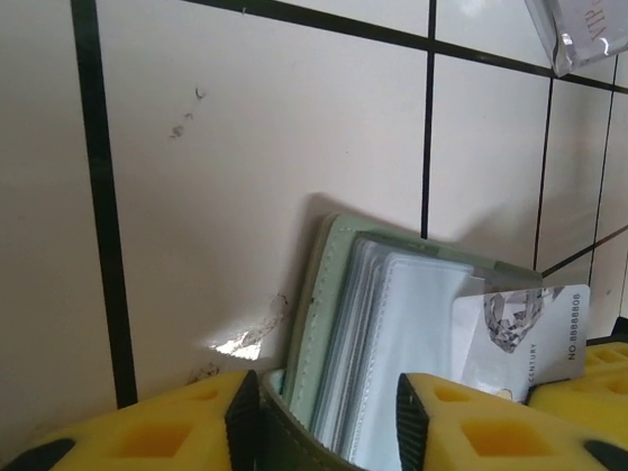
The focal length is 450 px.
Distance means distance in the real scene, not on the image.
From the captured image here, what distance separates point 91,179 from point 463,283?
0.115 m

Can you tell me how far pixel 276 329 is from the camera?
0.363 ft

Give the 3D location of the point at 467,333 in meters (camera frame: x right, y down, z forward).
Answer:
(0.052, 0.033, 0.148)

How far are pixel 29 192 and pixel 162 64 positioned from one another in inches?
1.26

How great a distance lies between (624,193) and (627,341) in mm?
181

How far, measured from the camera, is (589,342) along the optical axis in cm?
18.8

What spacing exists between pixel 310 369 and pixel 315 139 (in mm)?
58

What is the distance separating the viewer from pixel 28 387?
2.95 inches

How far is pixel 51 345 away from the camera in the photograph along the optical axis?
0.076 metres

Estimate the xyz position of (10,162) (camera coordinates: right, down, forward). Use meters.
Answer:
(-0.047, -0.011, 0.068)

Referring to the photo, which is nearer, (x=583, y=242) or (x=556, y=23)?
(x=556, y=23)

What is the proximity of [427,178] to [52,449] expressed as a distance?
4.77 inches

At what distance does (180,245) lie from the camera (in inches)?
3.53

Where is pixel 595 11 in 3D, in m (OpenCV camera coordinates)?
(0.117, -0.092, 0.179)

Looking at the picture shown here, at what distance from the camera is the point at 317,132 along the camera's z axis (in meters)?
0.110

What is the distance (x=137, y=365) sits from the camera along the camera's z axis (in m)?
0.088

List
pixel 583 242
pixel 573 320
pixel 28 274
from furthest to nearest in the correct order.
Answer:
pixel 583 242 → pixel 573 320 → pixel 28 274

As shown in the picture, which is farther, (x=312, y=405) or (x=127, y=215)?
(x=312, y=405)

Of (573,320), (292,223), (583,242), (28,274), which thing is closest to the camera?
(28,274)

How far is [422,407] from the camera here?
7.3 cm

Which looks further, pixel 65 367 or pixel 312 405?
pixel 312 405

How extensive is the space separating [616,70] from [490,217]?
0.562 feet

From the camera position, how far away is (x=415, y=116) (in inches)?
5.33
